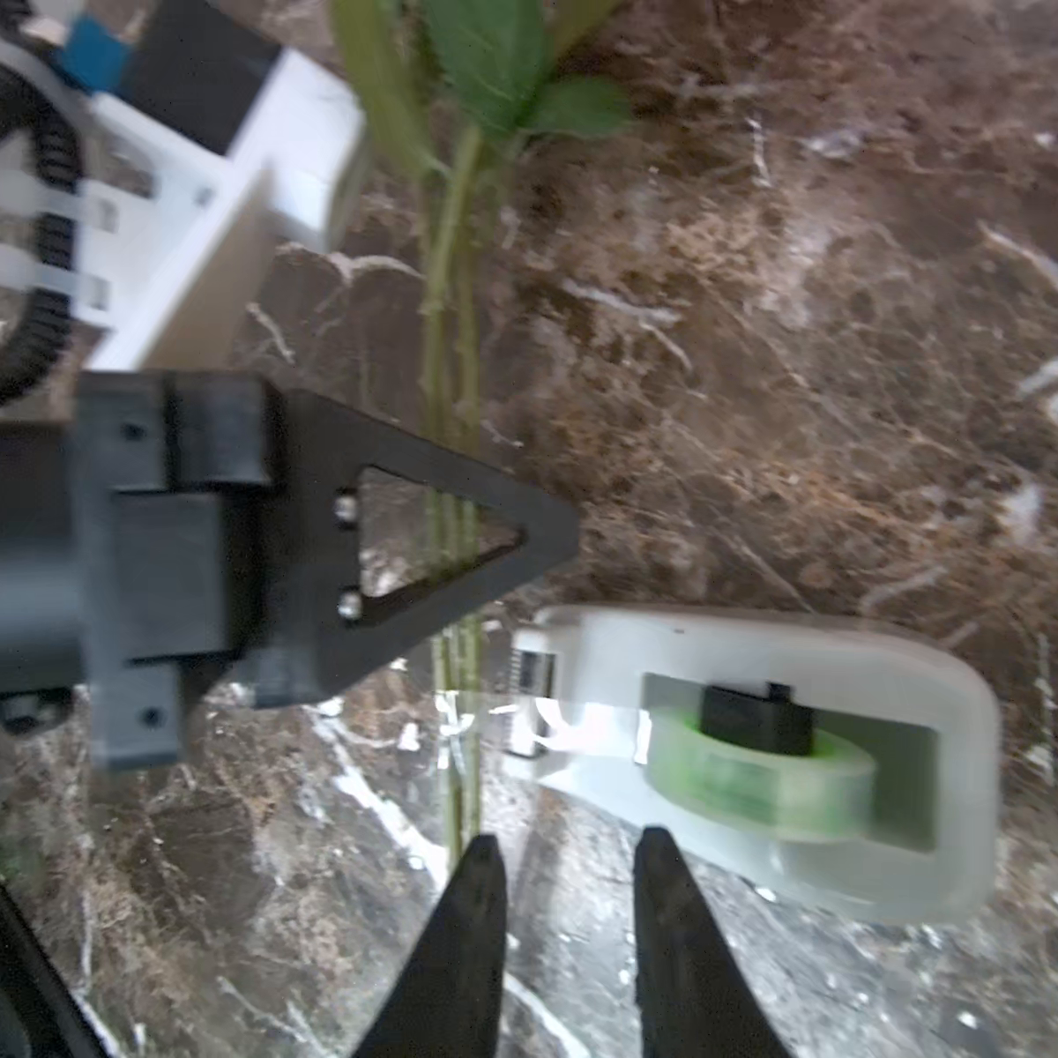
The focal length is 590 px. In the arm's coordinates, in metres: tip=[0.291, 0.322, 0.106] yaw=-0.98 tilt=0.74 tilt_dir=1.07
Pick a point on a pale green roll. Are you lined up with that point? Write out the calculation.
Pale green roll: pixel (792, 799)
Going straight down, the gripper lands at: (646, 800)
Gap right in the picture ≈ 0.032 m
Gap up in the picture ≈ 0.004 m
Picture right, in the arm's axes = (cos(yaw), sin(yaw)) = (cos(-0.98), sin(-0.98)) = (0.557, -0.830)
Picture up, in the arm's axes = (-sin(yaw), cos(yaw)) = (0.830, 0.557)
Move = gap right × picture right + gap up × picture up = 0.032 × (0.557, -0.830) + 0.004 × (0.830, 0.557) = (0.021, -0.024) m
New position = tip + move = (0.291, 0.322) + (0.021, -0.024) = (0.312, 0.298) m
Length of the move = √(0.021² + (-0.024)²) = 0.032 m
Lined up (within 0.02 m)? 0.032 ≥ 0.02, so no
